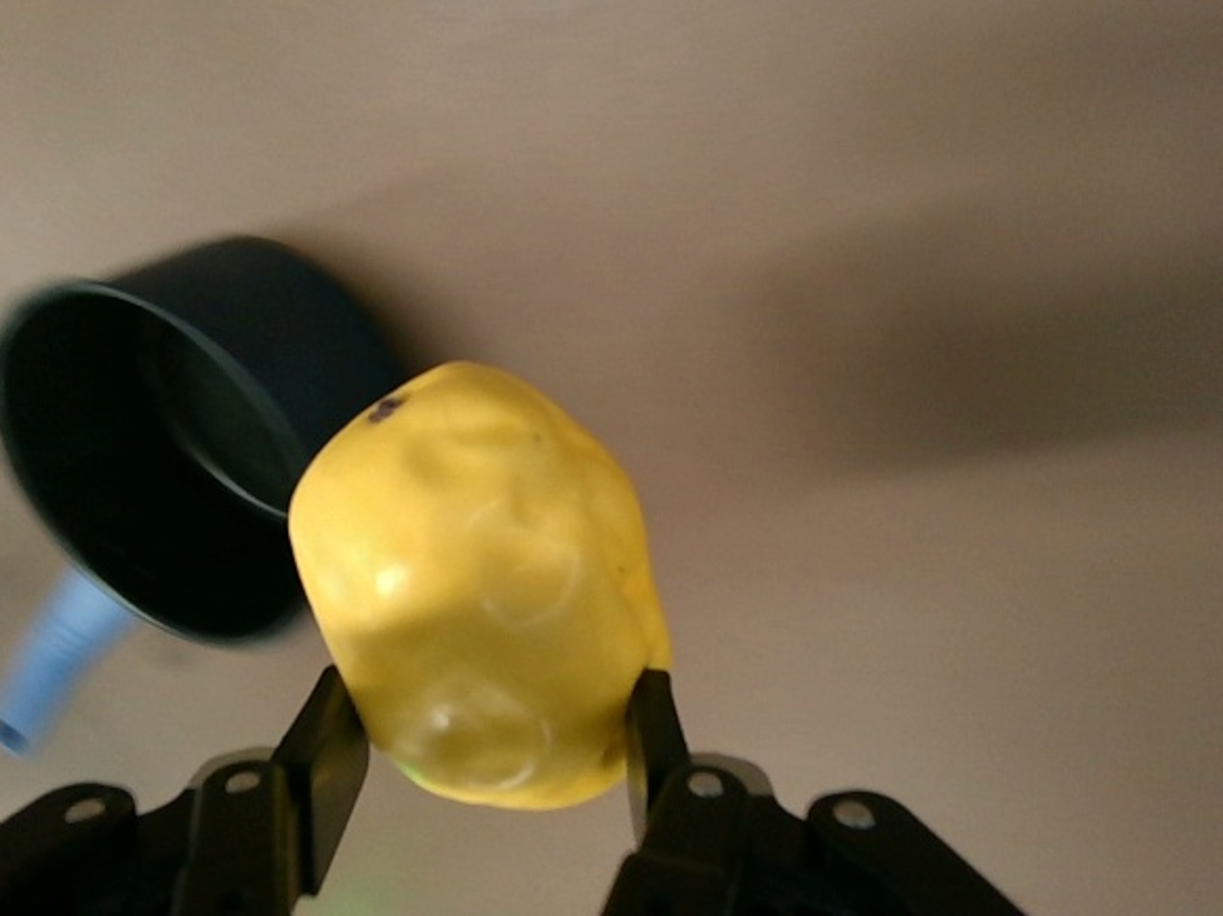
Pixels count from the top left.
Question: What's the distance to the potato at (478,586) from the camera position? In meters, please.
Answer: I'd estimate 0.133 meters.

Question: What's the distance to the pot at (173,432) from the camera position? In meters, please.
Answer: I'd estimate 0.432 meters.

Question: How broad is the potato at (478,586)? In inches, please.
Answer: Close to 2.4 inches.

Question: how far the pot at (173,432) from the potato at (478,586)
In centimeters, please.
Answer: It's about 35.5 centimeters.

